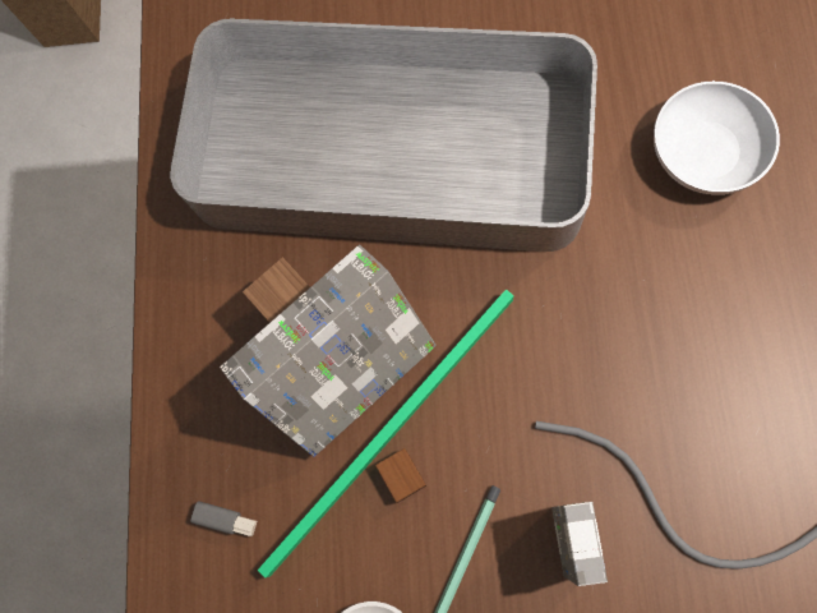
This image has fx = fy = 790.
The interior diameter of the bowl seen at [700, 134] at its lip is 9.5 cm.
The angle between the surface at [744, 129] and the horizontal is 31 deg.
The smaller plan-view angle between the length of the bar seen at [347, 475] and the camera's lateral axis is 48 deg.
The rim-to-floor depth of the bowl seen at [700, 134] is 2.6 cm.
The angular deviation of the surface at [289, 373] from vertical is 22 deg.
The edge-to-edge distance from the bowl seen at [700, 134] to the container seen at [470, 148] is 5.3 cm.
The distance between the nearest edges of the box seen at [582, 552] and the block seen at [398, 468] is 9.8 cm.
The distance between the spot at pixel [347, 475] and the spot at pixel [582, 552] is 18.9 cm.
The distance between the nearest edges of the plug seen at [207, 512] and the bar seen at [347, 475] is 2.3 cm.
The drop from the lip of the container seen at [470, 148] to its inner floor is 5.6 cm.
